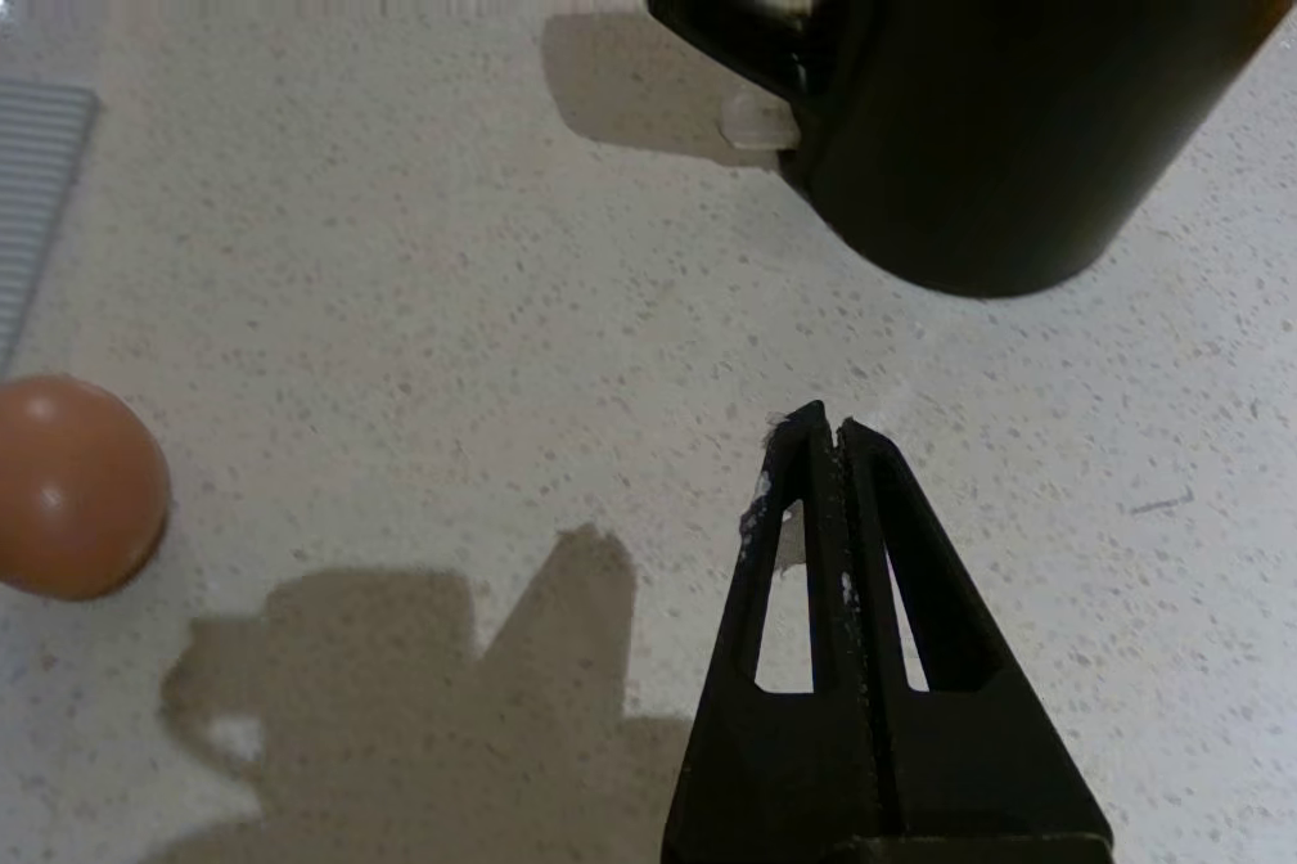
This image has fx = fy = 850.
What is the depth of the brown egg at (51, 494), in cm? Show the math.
Actual size: about 5.4 cm
Edge pixels: (12, 587), (98, 387)
Size in pixels = sqrt((98 - 12)^2 + (587 - 387)^2) = 218 px
Distance = focal length * actual size / size in pixels = 850 * 5.4 / 218 = 21.1 cm
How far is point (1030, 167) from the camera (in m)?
0.246
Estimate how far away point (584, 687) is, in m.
0.241
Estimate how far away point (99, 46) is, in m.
0.290
